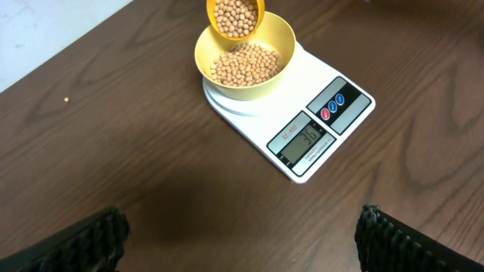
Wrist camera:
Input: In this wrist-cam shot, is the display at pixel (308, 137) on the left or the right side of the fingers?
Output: Going by the photo, right.
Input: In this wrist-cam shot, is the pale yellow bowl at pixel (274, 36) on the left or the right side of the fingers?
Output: Going by the photo, right.
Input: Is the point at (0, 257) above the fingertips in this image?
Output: No.
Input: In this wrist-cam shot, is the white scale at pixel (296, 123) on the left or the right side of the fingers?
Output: Going by the photo, right.
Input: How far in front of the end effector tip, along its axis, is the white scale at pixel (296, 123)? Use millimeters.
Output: Approx. 209 mm.
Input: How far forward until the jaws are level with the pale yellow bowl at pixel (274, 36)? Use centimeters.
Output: About 27 cm along the axis.
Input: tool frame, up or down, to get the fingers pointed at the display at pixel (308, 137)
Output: To aim directly at the display at pixel (308, 137), the end effector must shift, in its own frame, down.
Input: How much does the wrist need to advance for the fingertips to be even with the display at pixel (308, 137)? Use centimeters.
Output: The display at pixel (308, 137): 20 cm.
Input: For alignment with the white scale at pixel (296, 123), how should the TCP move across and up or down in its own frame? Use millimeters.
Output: Move the gripper 66 mm right and 47 mm down.
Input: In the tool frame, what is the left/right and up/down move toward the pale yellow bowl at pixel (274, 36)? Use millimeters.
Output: Go 40 mm right and 49 mm up.
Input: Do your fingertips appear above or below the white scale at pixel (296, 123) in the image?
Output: The fingertips appear below the white scale at pixel (296, 123) in the image.
